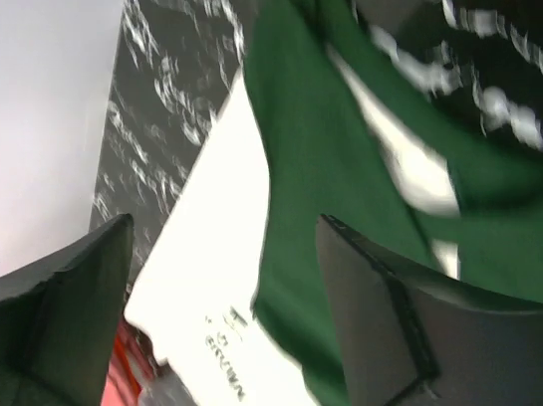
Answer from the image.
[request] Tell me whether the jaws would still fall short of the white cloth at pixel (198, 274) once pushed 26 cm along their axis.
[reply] No
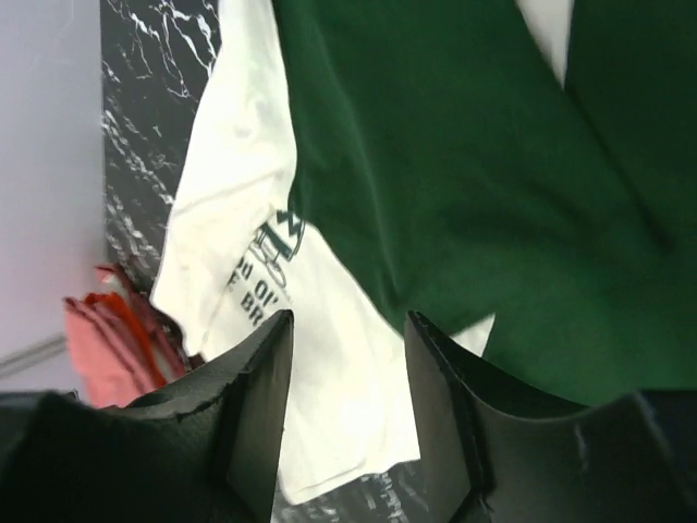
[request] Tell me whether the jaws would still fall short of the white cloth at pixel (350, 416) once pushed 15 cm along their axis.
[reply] No
